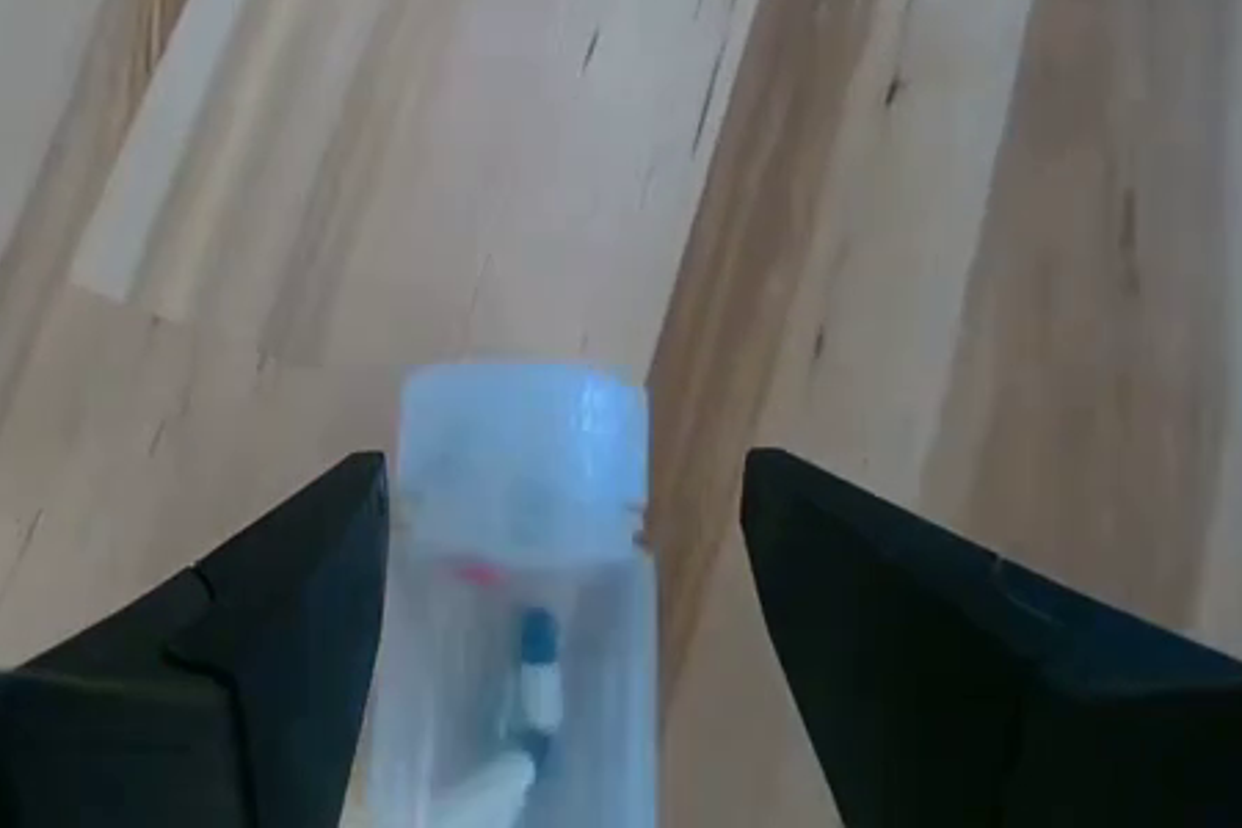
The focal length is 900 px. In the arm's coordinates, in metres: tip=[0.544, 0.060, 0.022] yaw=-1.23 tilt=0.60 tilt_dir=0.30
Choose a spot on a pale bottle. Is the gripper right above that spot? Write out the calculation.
Pale bottle: at (520, 558)
Going straight down, the gripper lands at: (582, 484)
Gap right in the image ≈ -0.007 m
Gap up in the image ≈ -0.009 m
Image right, in the arm's axes = (cos(yaw), sin(yaw)) = (cos(-1.23), sin(-1.23)) = (0.334, -0.942)
Image up, in the arm's axes = (-sin(yaw), cos(yaw)) = (0.942, 0.334)
Move = gap right * image right + gap up * image up = -0.007 * (0.334, -0.942) + (-0.009) * (0.942, 0.334) = (-0.011, 0.004) m
Goal = tip + move = (0.544, 0.060) + (-0.011, 0.004) = (0.533, 0.064) m
Length of the move = sqrt((-0.011)^2 + 0.004^2) = 0.012 m
Lined up (within 0.02 m)? 0.012 < 0.02, so yes
